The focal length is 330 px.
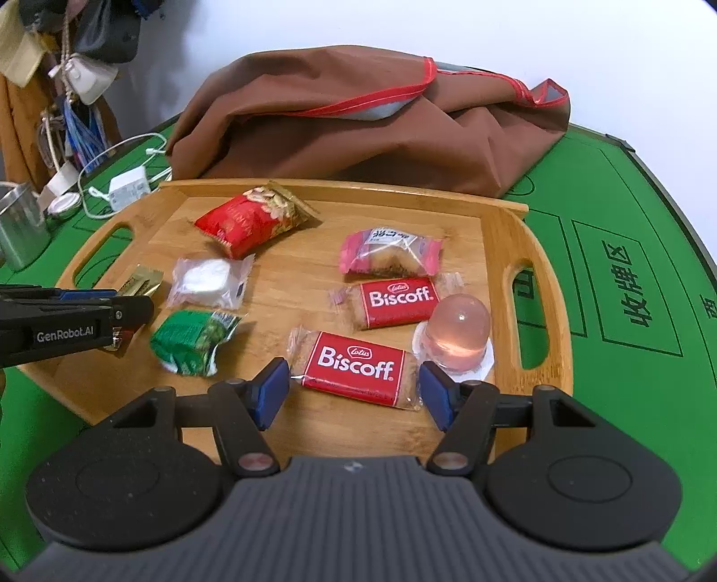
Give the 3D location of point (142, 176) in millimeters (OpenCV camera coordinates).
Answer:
(-260, -136, 338)

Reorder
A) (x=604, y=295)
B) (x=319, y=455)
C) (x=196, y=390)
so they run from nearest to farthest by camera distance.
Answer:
1. (x=319, y=455)
2. (x=196, y=390)
3. (x=604, y=295)

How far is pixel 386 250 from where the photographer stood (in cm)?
21.2

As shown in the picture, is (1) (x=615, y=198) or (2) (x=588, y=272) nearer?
(2) (x=588, y=272)

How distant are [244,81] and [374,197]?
0.629 feet

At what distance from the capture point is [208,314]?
179 millimetres

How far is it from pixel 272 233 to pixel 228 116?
116 mm

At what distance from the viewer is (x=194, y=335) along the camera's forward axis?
0.162 metres

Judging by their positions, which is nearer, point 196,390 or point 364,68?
point 196,390

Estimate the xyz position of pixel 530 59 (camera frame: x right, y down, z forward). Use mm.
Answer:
(352, -449, 480)

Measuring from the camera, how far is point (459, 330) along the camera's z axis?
166mm

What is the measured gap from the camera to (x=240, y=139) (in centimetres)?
28.5

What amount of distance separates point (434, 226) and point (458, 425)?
8.39 inches

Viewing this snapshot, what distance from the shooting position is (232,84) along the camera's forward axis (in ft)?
0.949

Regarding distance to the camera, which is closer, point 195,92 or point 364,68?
point 364,68

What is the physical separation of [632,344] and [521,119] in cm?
38.2

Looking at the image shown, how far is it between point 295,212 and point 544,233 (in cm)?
22.7

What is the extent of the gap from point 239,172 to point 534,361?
0.302 metres

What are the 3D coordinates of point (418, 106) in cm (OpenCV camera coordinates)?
(5.7, -15.5, 25.6)

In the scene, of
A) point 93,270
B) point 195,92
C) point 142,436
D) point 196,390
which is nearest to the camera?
point 142,436

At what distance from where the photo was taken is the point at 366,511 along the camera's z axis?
4.4cm

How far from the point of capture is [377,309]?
195mm

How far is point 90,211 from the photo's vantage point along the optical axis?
0.354m
